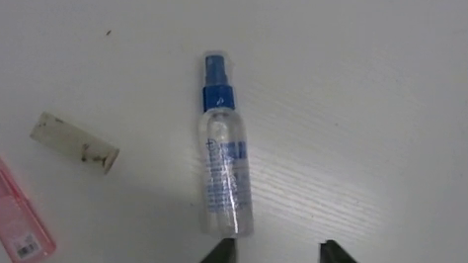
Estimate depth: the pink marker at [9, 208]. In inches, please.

Roughly 10.1 inches from the viewpoint.

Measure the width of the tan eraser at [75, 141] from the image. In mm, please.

About 21 millimetres.

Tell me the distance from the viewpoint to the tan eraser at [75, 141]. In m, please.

Around 0.265 metres.

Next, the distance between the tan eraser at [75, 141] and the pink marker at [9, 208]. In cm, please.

That's roughly 6.1 centimetres.

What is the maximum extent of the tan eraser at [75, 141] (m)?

My estimate is 0.059 metres.

